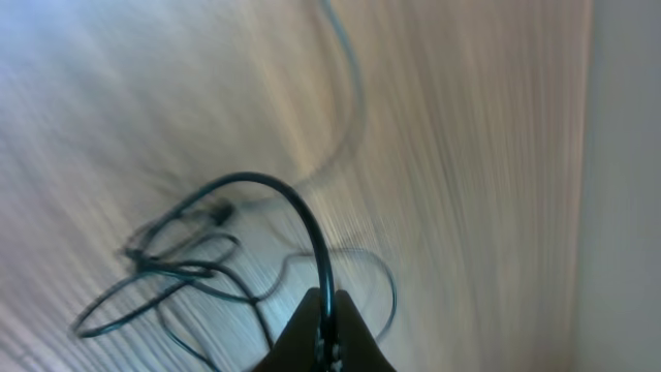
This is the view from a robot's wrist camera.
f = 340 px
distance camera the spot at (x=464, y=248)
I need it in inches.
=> ~15.7 in
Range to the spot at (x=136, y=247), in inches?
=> ~9.0 in
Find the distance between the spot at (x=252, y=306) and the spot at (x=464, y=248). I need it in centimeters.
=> ~25.5 cm
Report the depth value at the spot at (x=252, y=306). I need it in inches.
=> ~11.4 in
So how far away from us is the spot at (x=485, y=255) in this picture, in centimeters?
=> ~42.5 cm
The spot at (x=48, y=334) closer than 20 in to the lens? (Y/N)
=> Y
